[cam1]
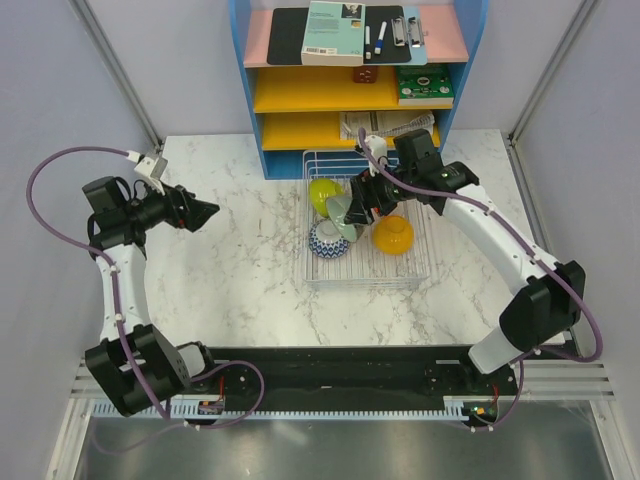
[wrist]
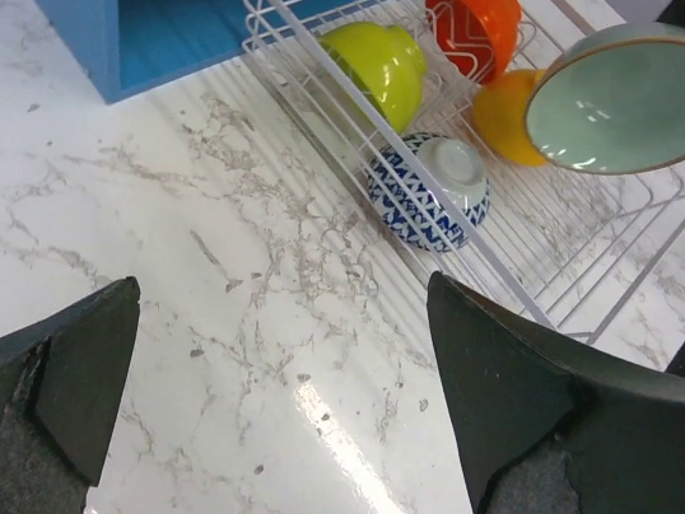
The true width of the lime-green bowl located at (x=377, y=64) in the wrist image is 88 millimetres.
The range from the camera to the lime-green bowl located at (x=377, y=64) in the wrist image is 396 millimetres.
